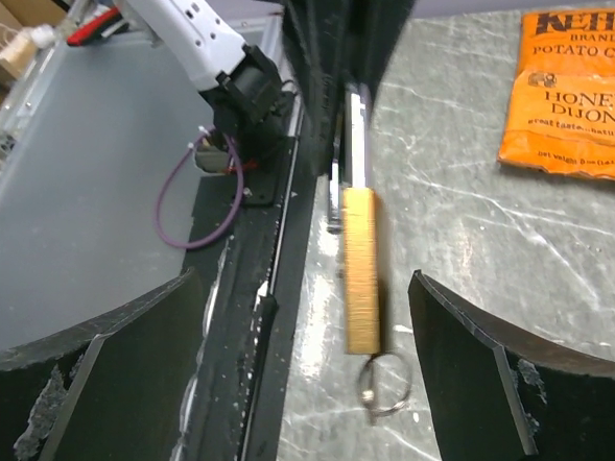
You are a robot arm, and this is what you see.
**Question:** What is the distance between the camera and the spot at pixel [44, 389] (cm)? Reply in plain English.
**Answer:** The camera is separated from the spot at pixel [44, 389] by 6.6 cm.

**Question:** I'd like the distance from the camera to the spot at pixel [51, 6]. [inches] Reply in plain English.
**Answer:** The camera is separated from the spot at pixel [51, 6] by 78.5 in.

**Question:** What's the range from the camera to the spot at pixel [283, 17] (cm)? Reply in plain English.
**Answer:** From the viewpoint of this photo, the spot at pixel [283, 17] is 19.6 cm away.

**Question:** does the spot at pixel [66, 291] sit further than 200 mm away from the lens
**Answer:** Yes

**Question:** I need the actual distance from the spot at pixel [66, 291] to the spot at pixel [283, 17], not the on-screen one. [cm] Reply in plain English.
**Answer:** Straight-line distance, the spot at pixel [66, 291] to the spot at pixel [283, 17]: 50.3 cm.

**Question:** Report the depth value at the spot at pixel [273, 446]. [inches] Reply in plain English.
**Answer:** The depth of the spot at pixel [273, 446] is 16.1 in.

